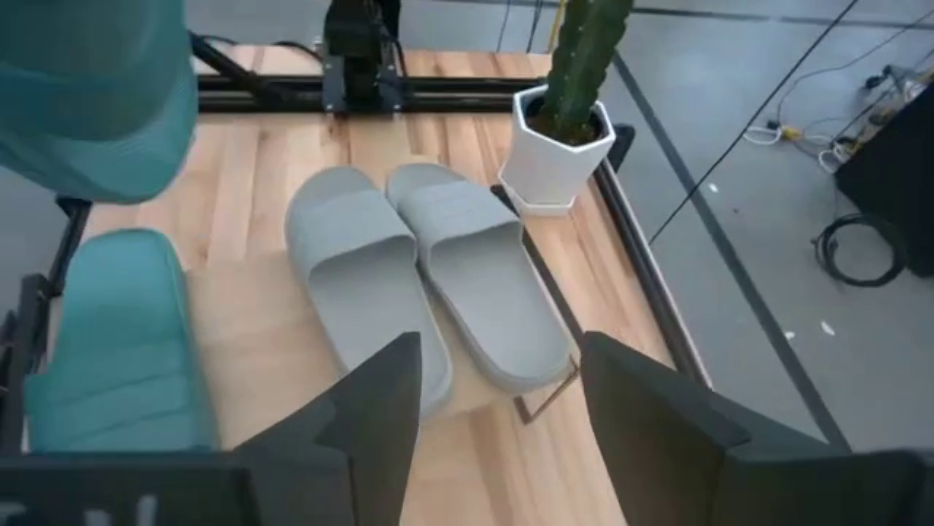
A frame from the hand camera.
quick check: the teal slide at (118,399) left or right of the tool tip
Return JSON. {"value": "left"}
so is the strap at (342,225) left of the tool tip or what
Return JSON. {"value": true}
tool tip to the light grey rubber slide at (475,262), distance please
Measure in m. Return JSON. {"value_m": 0.317}
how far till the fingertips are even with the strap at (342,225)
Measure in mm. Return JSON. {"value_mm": 282}
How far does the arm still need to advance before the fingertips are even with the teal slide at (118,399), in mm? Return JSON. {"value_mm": 156}
